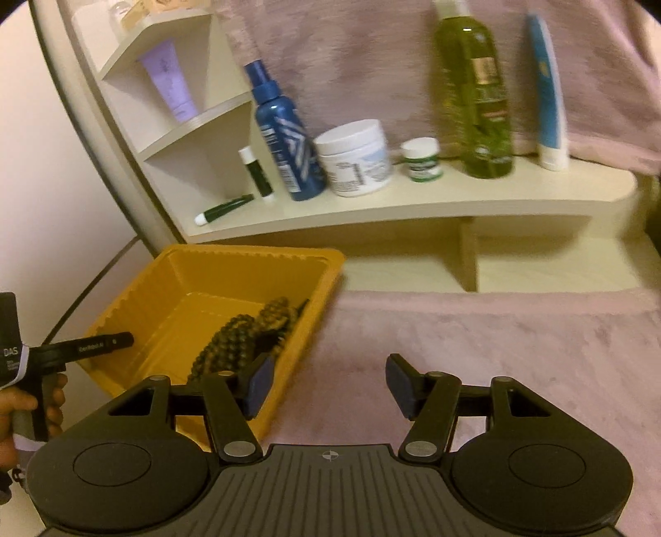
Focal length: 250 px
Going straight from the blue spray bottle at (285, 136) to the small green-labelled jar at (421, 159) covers five inches.
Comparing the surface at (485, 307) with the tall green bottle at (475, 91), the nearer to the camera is the tall green bottle at (475, 91).
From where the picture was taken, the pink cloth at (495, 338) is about seven inches away.
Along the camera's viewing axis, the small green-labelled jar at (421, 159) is eight inches out.
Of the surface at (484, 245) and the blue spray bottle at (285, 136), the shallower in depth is the blue spray bottle at (285, 136).
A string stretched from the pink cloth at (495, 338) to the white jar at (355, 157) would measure seven inches.
